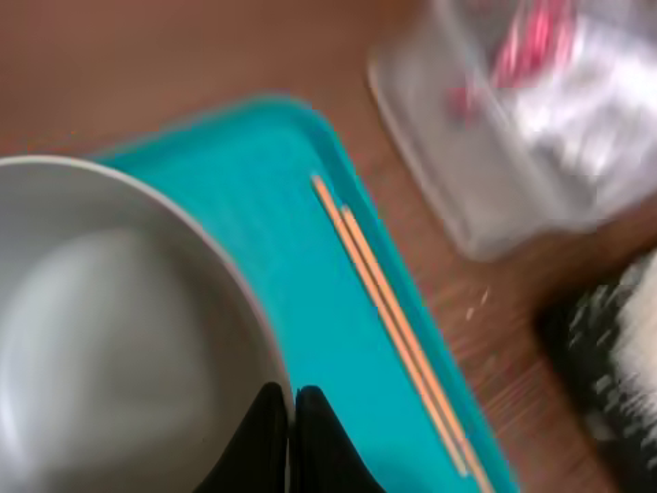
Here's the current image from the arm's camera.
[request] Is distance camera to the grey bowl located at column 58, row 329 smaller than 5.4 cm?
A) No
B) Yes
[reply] A)
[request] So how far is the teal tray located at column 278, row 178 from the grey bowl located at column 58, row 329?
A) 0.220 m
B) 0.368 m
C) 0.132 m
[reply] A)
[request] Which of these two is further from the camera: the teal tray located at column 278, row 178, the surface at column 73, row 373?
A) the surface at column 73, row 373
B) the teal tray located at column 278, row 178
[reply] B)
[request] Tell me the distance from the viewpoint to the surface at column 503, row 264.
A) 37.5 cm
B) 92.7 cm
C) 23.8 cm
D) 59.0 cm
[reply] A)
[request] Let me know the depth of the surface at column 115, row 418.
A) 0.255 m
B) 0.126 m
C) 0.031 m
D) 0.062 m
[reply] B)
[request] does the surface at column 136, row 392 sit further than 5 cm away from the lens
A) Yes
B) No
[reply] A)
